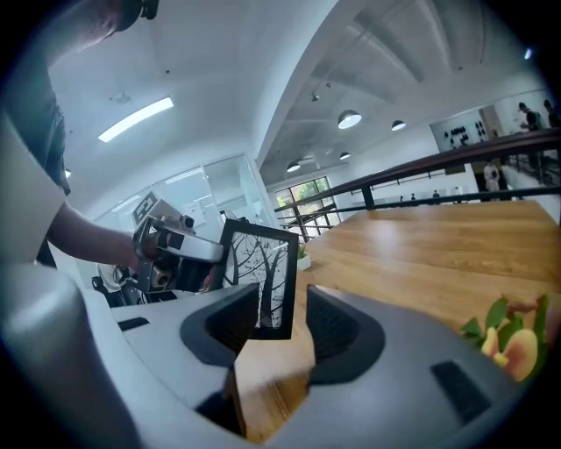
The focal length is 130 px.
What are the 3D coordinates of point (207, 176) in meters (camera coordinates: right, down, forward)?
(-1.466, -0.845, 2.323)

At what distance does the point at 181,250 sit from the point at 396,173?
986mm

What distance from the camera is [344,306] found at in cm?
6.5

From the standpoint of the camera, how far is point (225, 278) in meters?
0.141

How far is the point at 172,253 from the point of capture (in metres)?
0.133

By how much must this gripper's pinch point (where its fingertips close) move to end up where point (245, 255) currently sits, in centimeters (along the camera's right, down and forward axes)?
(-3.5, -1.1, 4.1)

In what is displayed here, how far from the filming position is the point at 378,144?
4305 millimetres

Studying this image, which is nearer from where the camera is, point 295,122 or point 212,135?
point 212,135

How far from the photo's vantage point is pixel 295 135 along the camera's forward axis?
3982mm

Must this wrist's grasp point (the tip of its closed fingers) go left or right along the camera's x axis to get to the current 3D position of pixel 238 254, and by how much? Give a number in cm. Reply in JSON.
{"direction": "left", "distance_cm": 4.4}

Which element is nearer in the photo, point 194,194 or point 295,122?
point 194,194

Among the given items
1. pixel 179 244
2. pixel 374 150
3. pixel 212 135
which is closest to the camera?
pixel 179 244

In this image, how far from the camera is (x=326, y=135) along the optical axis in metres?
4.414

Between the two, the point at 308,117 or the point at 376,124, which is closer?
the point at 308,117

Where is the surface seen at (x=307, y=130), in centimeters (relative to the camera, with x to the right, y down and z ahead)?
(83.0, -297.7, 386.6)

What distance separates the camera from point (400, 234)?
0.380m

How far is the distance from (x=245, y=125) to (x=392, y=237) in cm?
321.2

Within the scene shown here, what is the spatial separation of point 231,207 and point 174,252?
3.843 m

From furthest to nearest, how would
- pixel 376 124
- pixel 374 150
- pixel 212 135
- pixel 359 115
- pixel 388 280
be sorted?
pixel 374 150, pixel 376 124, pixel 212 135, pixel 359 115, pixel 388 280

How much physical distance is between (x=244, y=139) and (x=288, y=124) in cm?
161.8

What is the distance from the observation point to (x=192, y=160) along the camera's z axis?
2130mm

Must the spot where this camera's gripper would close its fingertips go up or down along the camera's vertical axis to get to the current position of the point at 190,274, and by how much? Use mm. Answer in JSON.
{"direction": "down", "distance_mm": 29}

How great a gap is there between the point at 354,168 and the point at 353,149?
97.5 cm

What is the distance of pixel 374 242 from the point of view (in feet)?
1.378

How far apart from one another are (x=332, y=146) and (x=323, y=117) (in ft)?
6.183

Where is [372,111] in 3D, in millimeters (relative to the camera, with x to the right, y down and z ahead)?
(3127, -3727, 3246)

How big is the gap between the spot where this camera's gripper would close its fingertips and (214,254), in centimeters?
8.1
